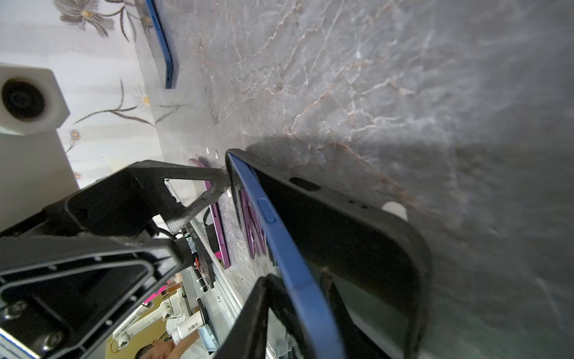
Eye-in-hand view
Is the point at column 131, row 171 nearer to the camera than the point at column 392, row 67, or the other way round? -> The point at column 392, row 67 sits closer.
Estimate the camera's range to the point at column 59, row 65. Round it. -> 47 cm.
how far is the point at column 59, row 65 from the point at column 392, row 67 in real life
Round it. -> It's about 74 cm.
